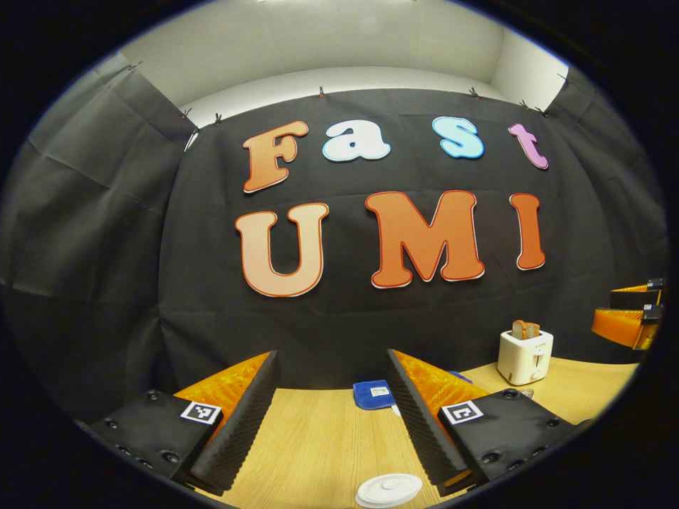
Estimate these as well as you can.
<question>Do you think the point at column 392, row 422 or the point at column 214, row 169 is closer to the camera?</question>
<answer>the point at column 392, row 422</answer>
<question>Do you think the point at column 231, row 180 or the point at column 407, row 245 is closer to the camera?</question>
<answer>the point at column 407, row 245</answer>
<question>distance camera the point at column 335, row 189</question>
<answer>27.3 inches</answer>
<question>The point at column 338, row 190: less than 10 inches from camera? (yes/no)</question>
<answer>no</answer>
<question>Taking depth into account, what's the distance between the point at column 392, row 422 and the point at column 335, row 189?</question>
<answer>30.6 inches</answer>
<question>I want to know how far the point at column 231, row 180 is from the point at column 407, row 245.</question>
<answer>26.9 inches</answer>
